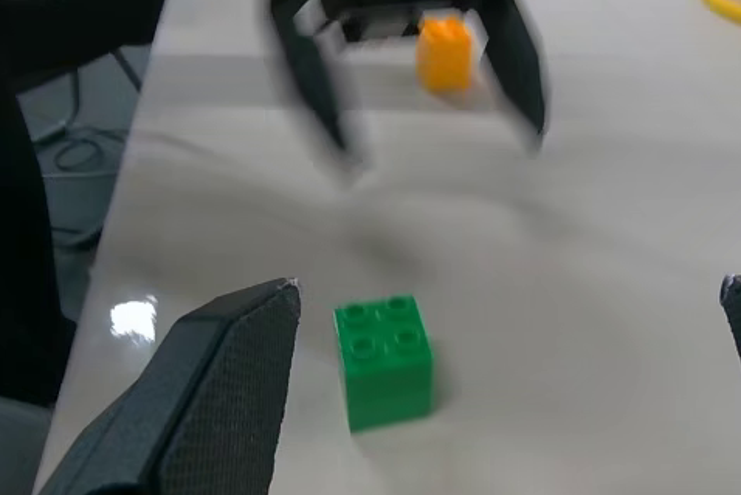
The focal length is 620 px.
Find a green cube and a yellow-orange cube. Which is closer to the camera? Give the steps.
Green cube: at (388, 359), depth ≈ 20.5 cm
Yellow-orange cube: at (447, 39), depth ≈ 38.3 cm
Compare the depths: 20.5 < 38.3
Answer: green cube
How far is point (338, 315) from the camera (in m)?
0.216
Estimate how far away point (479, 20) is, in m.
0.277
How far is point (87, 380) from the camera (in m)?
0.230
